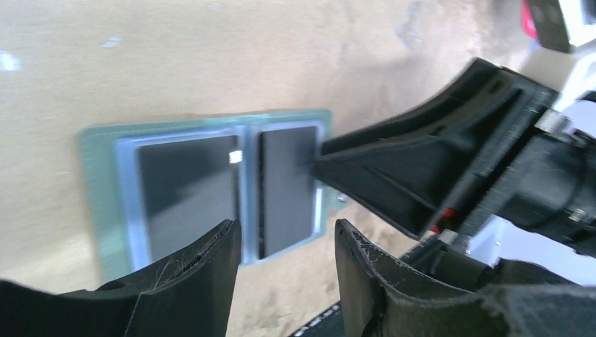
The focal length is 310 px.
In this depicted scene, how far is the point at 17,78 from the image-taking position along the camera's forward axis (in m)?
0.12

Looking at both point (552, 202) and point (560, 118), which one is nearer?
point (560, 118)

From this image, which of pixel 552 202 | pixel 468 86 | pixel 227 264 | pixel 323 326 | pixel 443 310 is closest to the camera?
pixel 443 310

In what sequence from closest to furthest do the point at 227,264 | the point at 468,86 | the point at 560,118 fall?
1. the point at 227,264
2. the point at 560,118
3. the point at 468,86

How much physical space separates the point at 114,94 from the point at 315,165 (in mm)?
116

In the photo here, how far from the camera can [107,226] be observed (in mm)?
155

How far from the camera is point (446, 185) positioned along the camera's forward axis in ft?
0.57

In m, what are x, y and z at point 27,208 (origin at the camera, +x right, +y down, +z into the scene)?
(-0.115, 0.017, 0.133)

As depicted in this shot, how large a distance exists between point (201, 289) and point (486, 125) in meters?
0.15

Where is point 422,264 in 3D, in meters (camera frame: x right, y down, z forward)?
(0.158, 0.122, 0.389)

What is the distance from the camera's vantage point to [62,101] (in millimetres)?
132

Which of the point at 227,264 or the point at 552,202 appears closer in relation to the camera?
the point at 227,264

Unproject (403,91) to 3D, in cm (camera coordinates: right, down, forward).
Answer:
(9.8, -7.2, 29.1)

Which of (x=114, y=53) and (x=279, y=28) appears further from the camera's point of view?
(x=279, y=28)

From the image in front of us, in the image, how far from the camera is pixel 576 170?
0.16 metres

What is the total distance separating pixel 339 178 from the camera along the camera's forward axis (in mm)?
200

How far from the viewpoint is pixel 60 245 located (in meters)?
0.14

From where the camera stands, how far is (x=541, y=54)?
0.17m

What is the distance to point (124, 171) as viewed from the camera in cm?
15.3

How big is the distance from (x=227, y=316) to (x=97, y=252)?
3.23 inches

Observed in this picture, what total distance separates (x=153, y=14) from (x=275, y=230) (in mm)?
145

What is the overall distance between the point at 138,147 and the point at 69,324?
12.3 cm

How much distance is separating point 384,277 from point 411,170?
114 mm
